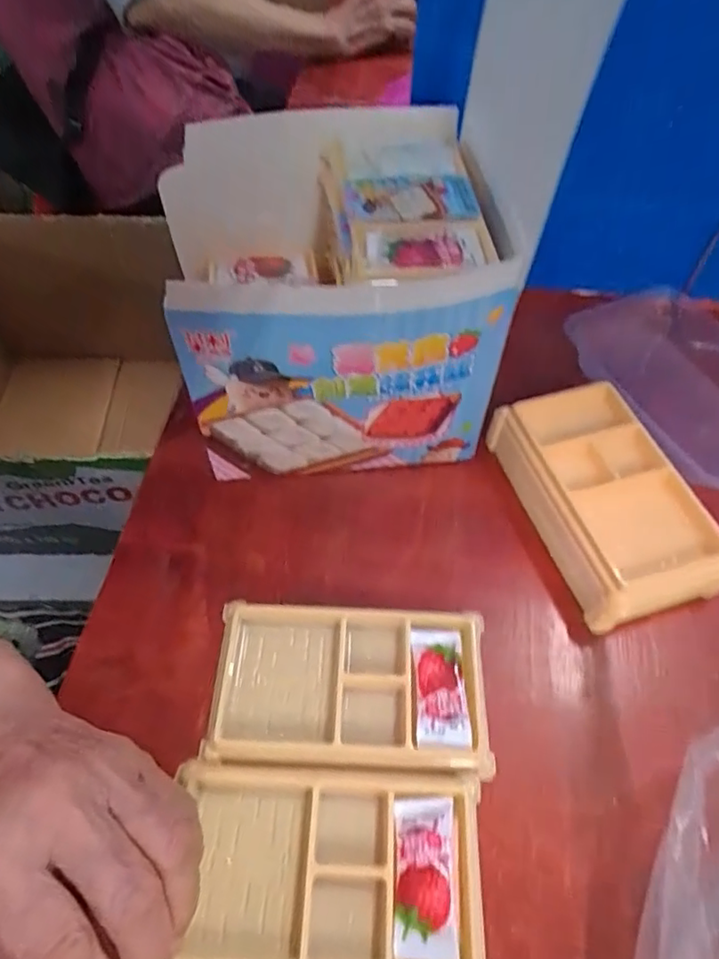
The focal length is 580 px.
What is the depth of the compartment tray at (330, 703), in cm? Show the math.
Endpoints: (213, 684), (486, 705)
Actual size ≈ 13.7 cm
Size in pixels = √((486 - 213)² + (705 - 684)²) = 274 px
Depth = focal length × actual size / size in pixels = 580 × 13.7 / 274 = 29.0 cm
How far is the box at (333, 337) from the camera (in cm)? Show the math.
Endpoints: (333, 109), (333, 469)
Actual size ≈ 22.0 cm
Size in pixels = 469 - 109 = 360 px
Depth = focal length × actual size / size in pixels = 580 × 22.0 / 360 = 35.4 cm
